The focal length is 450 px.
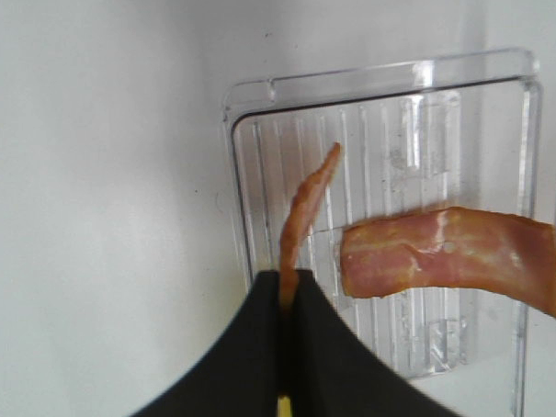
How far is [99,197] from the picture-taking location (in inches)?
8.74

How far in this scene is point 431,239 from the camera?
25.2 centimetres

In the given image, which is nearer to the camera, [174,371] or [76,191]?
[76,191]

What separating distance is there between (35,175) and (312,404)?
19.3 centimetres

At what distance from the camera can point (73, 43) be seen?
20.0cm

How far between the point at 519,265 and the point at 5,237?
0.244 meters

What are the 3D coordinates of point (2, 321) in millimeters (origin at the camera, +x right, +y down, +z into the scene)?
(-136, 55, 231)

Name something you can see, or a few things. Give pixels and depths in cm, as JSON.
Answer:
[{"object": "tray", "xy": [384, 93], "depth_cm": 23.2}]

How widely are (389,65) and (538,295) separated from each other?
0.130m

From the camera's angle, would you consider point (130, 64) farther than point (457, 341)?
No

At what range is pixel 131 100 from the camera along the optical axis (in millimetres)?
211

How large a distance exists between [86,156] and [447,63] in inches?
7.35

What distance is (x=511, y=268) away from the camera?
0.728 ft

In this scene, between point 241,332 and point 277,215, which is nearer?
point 241,332

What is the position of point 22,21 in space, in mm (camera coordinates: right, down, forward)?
(-110, -80, 194)

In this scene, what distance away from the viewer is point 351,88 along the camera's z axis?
0.229 m

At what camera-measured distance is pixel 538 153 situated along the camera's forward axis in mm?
261

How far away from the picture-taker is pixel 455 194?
25.8 centimetres
